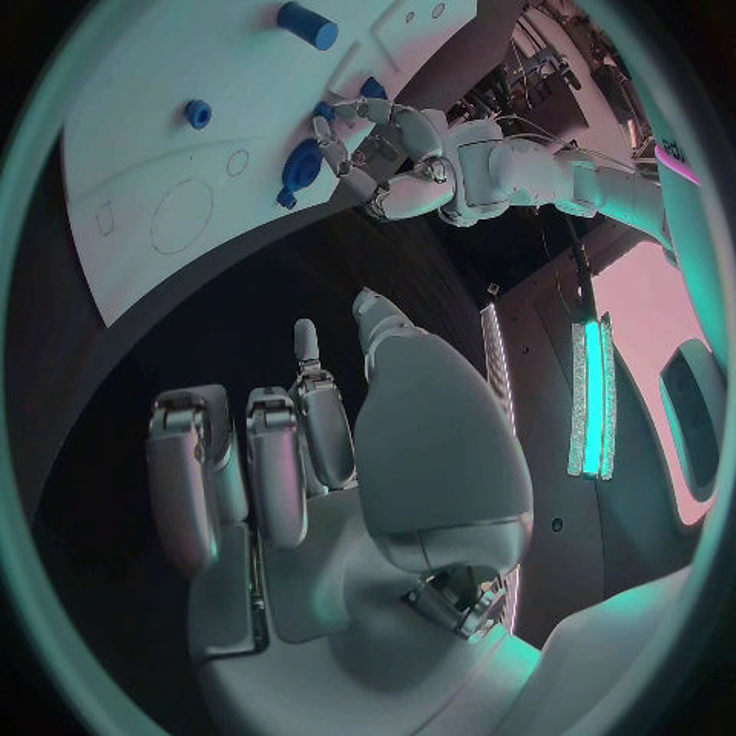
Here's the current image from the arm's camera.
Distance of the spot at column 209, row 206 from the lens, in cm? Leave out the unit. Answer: 14.1
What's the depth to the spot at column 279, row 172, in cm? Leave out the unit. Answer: 19.0
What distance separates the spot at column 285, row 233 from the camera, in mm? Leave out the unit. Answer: 364
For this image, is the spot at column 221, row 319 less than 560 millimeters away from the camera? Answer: Yes
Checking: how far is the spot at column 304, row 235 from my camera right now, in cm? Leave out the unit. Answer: 40.5
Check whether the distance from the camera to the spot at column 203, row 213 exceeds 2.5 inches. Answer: Yes
